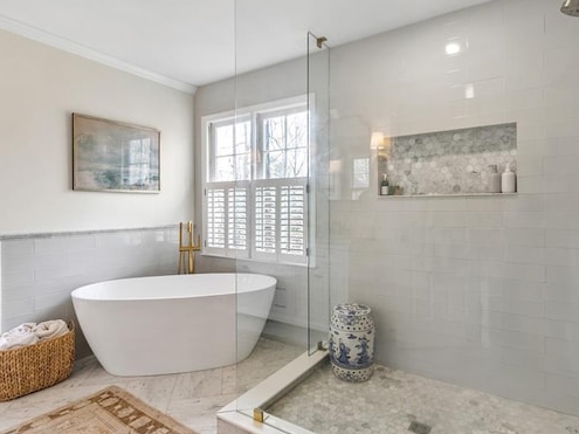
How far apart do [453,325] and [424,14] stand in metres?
1.96

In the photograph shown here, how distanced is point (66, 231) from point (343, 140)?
229cm

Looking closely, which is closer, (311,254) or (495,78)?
(495,78)

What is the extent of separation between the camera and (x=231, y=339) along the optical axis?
2551 mm

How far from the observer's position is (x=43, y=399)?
2.24 m

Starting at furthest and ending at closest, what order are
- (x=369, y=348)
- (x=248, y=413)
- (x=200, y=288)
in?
(x=200, y=288) → (x=369, y=348) → (x=248, y=413)

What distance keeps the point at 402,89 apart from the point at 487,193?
33.9 inches

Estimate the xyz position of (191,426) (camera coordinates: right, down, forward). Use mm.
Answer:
(-544, 1168, 1912)

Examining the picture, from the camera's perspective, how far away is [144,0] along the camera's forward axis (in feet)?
7.16

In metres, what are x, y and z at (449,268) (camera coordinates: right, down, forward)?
(1.02, 0.32, 2.09)

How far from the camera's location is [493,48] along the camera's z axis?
1.90 meters

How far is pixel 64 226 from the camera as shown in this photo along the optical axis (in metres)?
2.77

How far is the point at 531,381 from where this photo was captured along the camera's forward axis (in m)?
1.85

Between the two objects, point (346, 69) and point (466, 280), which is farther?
point (346, 69)

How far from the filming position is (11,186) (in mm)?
2473

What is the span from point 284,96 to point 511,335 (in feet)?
7.19

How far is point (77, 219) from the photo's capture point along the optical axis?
2853mm

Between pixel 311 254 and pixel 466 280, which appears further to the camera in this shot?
pixel 311 254

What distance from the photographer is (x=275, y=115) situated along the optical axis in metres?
2.59

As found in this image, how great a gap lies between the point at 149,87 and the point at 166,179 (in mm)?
899

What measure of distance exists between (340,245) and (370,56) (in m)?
1.36

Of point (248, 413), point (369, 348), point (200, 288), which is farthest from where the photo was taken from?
point (200, 288)

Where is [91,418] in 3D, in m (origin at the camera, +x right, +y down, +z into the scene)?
(-1.14, 1.17, 2.01)
